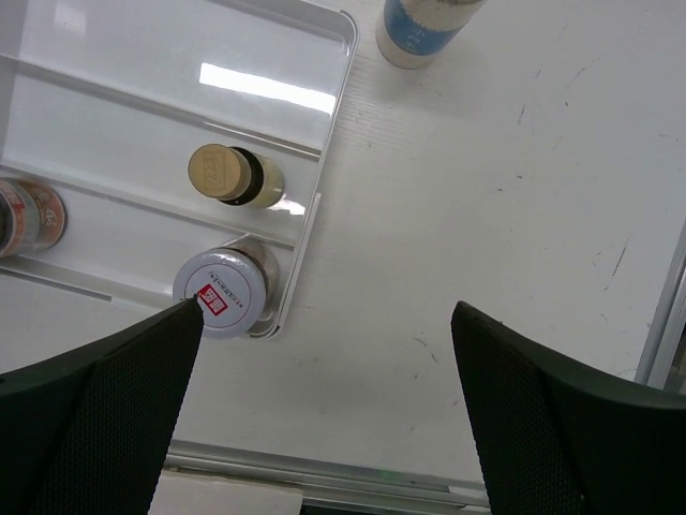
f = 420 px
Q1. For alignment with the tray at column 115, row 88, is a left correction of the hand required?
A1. Yes.

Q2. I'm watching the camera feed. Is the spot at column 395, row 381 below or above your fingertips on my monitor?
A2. Below.

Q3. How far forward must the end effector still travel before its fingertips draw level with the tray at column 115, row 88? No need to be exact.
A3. 25 centimetres.

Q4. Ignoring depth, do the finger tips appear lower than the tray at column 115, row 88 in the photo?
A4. Yes.

